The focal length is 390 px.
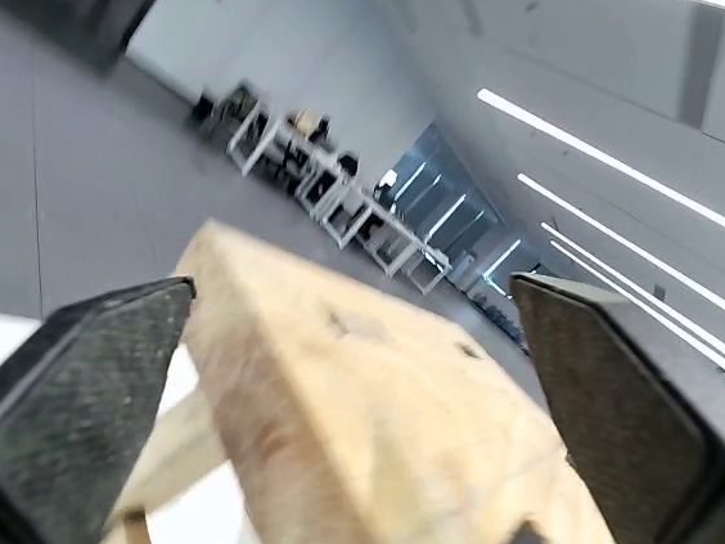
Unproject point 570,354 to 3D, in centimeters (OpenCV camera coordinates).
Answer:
(4.0, 1.6, 7.3)

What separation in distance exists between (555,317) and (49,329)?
90mm

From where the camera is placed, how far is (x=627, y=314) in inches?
2.45

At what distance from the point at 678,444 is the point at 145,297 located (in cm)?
9.2

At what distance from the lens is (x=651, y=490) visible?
0.054 metres

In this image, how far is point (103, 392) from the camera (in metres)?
0.068

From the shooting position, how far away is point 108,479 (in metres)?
0.071

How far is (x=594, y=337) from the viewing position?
0.065 m

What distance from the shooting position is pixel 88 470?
66 millimetres

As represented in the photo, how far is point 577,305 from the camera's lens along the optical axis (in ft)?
0.226

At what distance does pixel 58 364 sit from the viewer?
0.058 meters

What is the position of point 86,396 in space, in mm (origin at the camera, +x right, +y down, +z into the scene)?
(-44, 20, 64)

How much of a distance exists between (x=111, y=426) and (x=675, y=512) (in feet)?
0.294

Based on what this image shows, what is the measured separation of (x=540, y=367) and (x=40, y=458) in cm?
9.0

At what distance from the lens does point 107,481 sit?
71 millimetres

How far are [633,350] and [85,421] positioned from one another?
0.086m

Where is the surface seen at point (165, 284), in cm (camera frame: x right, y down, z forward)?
(-4.4, 0.3, 8.9)
